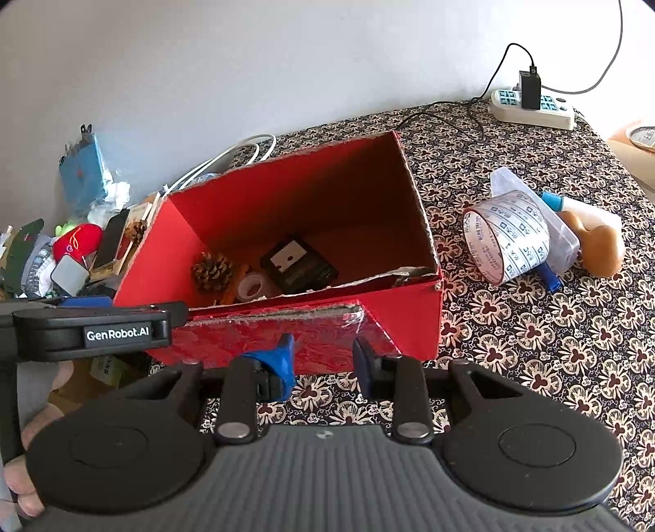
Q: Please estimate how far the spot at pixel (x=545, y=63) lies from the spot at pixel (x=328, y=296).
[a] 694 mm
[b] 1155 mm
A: a
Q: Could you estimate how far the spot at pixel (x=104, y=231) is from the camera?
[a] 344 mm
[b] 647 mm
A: b
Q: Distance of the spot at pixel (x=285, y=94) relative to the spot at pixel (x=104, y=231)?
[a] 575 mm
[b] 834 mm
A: a
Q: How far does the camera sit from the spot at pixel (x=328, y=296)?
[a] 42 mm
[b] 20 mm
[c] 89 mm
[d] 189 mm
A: d
